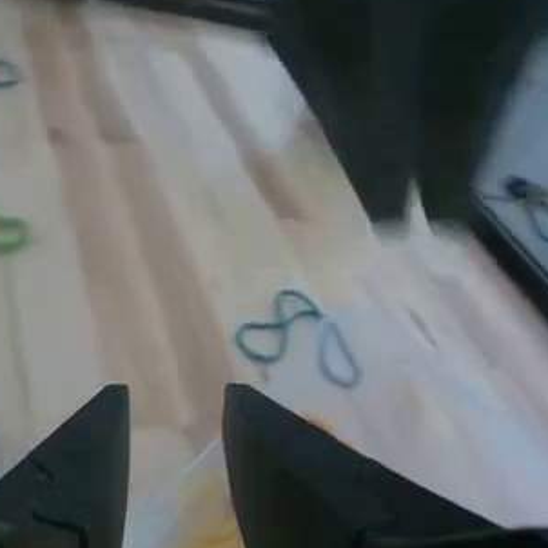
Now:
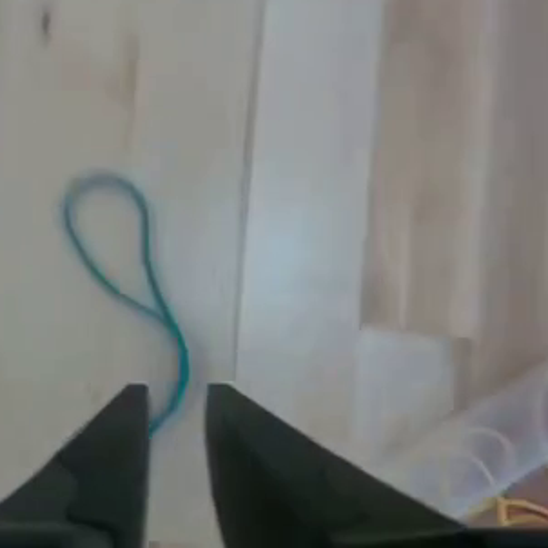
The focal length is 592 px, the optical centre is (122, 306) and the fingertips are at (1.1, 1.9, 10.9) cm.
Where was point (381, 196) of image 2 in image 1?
[107, 352]
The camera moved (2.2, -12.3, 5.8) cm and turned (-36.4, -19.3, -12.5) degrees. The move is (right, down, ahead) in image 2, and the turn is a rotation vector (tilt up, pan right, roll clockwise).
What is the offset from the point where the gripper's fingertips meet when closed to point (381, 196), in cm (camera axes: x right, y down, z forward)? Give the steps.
In image 1: (107, 352)
Lens distortion: small
With the camera's turn undone = (107, 352) rotated by (36.4, 19.3, 12.5) degrees = (372, -53)
Parallax in y = -53 - 196 = -249 px
Pixels from centre = -53 - 306 = -359 px
Depth = (focal length × move down - pixels from centre × move ahead) / parallax = (592 × (-12.3) - (-359) × 5.8) / (-249) = (-7281.6 - (-2082.2)) / (-249) = -5199.4 / (-249) = 20.9 cm
Right of the camera = (x - centre x) × depth / focal length = (381 - 122) × 20.9 / 592 = 9.1 cm
Down from the camera = (y - centre y) × depth / focal length = (196 - 306) × 20.9 / 592 = -3.9 cm
From the fingertips = (right, down, depth) - fingertips = (9.1, -3.9, 20.9) - (1.1, 1.9, 10.9) = (8.0, -5.8, 10.0) cm
Between the fingers? no
